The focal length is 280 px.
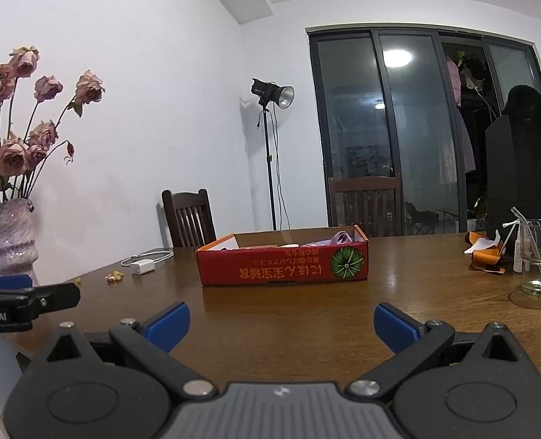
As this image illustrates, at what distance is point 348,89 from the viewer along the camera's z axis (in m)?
2.157

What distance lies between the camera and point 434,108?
1.972m

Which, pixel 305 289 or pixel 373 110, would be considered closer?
pixel 305 289

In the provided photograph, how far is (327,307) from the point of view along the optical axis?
1.257 feet

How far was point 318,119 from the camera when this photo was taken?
213.9 cm

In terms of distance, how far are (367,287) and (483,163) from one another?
317.0 cm

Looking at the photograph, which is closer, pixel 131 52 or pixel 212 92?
pixel 131 52

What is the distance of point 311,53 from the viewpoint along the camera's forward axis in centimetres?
213.3

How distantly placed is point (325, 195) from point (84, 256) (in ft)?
5.830

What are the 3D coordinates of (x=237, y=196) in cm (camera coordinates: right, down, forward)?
(-23.6, -16.8, 203.4)

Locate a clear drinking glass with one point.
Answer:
[540,256]

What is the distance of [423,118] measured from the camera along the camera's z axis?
2.012 metres

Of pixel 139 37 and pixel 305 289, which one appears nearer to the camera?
pixel 305 289

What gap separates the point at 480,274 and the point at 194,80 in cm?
161.5

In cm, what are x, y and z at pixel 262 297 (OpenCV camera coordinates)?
(-1.4, 12.8, 45.6)

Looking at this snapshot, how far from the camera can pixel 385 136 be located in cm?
213.0

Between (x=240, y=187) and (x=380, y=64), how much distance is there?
5.167 ft

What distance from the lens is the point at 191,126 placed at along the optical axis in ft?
4.778
